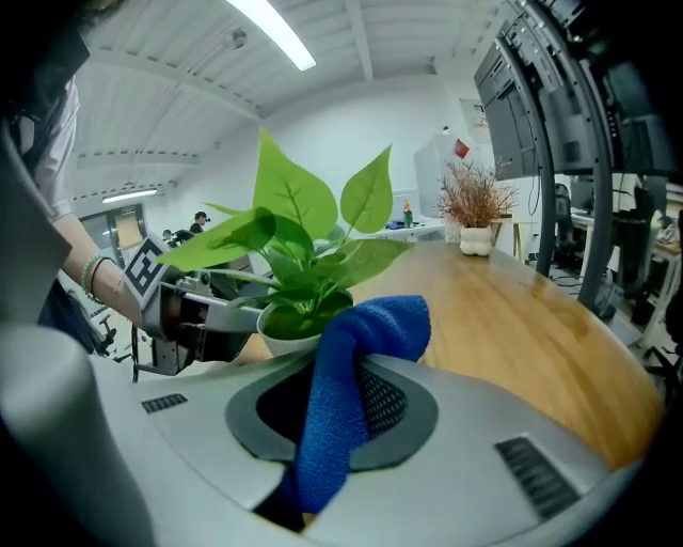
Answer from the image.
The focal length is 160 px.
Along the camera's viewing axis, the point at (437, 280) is 32 cm out.
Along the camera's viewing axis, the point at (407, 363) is 8 cm out.
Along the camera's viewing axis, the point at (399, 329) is 11 cm out.
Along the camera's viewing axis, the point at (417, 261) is 45 cm out.
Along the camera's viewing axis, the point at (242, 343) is 17 cm out.
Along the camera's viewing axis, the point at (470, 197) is 34 cm out.
